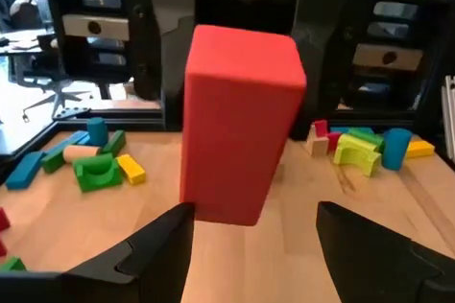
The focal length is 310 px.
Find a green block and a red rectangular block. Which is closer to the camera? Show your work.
Green block: at (96, 169), depth ≈ 47.6 cm
Red rectangular block: at (246, 81), depth ≈ 7.0 cm
Depths: 7.0 < 47.6
Answer: red rectangular block
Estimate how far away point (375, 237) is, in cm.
7.6
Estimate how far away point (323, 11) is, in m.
0.12
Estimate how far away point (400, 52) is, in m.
0.15
